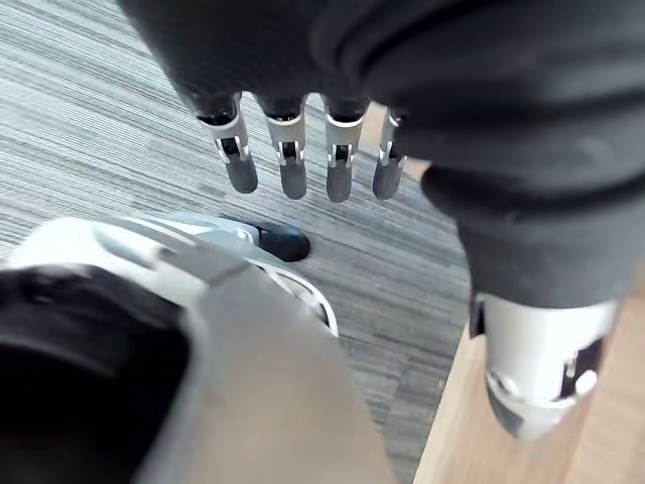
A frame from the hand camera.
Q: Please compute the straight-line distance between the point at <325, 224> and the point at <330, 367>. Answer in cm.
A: 53.8 cm
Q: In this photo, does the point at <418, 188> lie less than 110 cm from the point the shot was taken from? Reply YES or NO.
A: YES
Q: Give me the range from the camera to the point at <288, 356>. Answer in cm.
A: 10.3 cm
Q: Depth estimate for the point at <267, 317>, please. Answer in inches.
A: 4.5 in
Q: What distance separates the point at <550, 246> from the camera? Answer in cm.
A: 4.7 cm
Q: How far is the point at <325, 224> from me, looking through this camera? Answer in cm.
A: 64.0 cm
